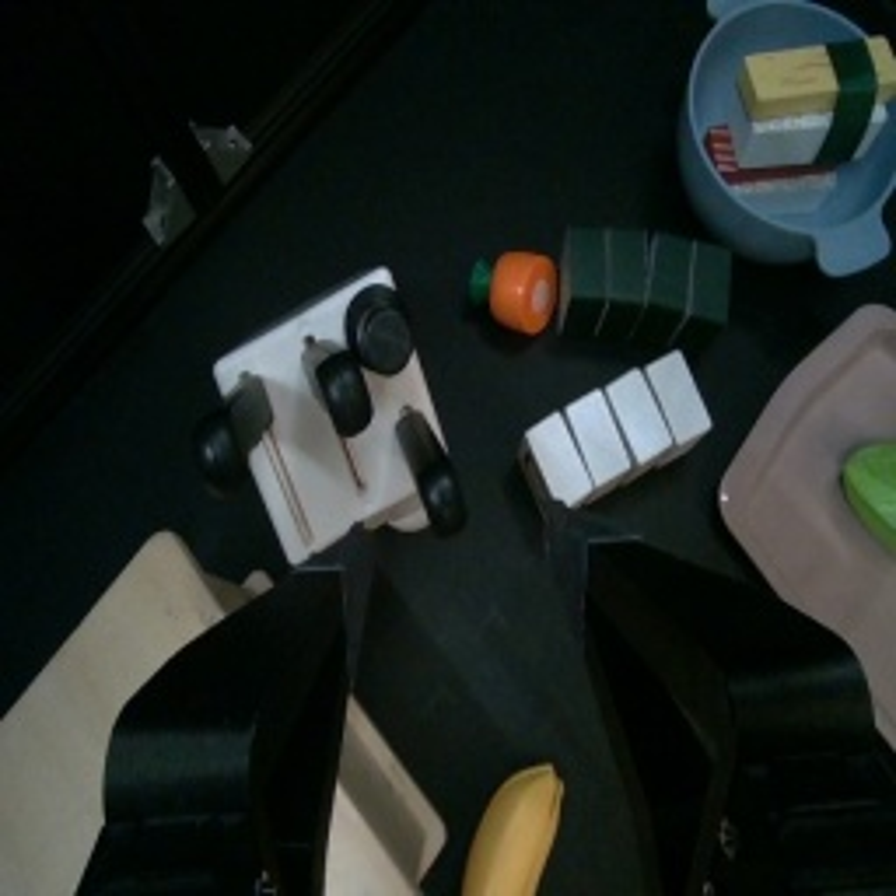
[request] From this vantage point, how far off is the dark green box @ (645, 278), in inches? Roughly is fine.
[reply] 12
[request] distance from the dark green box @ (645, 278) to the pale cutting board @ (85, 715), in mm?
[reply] 297
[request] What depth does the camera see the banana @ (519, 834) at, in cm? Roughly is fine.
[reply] 25
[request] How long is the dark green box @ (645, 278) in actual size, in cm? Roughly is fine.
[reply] 9
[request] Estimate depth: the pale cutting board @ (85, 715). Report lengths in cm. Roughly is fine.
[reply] 19
